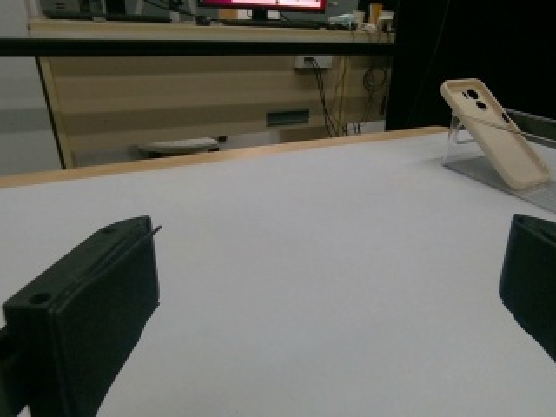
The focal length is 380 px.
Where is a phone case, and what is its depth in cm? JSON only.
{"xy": [518, 162], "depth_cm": 44.6}
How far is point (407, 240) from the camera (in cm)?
33.4
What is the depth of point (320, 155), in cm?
53.0
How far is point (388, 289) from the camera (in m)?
0.272
